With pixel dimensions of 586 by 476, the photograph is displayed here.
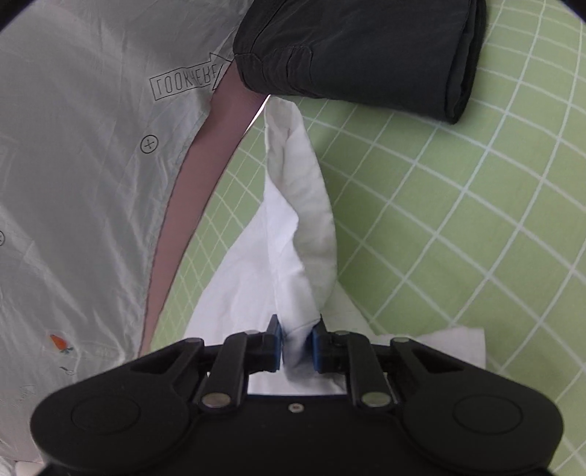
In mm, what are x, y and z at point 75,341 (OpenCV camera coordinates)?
(-462, 182, 403)

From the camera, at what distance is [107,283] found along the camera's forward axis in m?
0.406

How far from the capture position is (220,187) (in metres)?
0.393

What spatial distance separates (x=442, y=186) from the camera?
0.169m

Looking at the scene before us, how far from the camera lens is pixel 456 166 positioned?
6.39 inches

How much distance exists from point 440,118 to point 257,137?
0.258 m

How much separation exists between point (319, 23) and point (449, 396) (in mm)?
308

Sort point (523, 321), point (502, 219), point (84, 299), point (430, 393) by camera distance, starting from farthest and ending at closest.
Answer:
1. point (84, 299)
2. point (502, 219)
3. point (523, 321)
4. point (430, 393)

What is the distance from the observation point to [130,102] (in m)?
0.273

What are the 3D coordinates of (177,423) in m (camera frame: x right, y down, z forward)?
(-0.025, 0.035, 0.044)

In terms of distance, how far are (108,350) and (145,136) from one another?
17.96 inches

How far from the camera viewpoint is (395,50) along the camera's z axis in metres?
0.150

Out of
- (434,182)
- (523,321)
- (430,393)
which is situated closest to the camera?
(430,393)

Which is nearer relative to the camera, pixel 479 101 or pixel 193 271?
pixel 479 101

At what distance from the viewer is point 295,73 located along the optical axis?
0.728 feet

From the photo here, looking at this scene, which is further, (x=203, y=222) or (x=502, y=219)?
(x=203, y=222)

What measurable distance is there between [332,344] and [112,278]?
467 millimetres

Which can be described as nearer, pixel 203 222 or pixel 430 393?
pixel 430 393

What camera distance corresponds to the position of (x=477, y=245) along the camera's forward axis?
14.6 cm

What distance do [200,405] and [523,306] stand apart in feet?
0.552

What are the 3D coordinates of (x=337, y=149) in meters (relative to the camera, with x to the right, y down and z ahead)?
(0.038, -0.100, 0.246)

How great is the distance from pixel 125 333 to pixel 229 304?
373 mm

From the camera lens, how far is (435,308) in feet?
0.523
